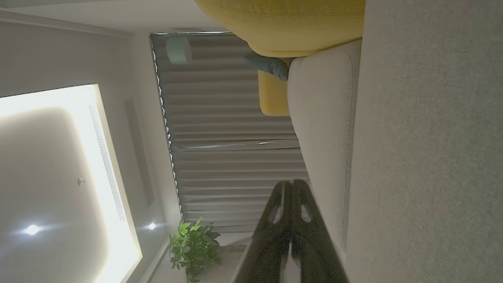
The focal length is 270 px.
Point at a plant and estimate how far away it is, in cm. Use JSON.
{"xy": [193, 249], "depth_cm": 351.4}
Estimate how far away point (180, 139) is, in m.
3.98
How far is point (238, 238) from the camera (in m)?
4.42
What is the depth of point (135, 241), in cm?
344.1
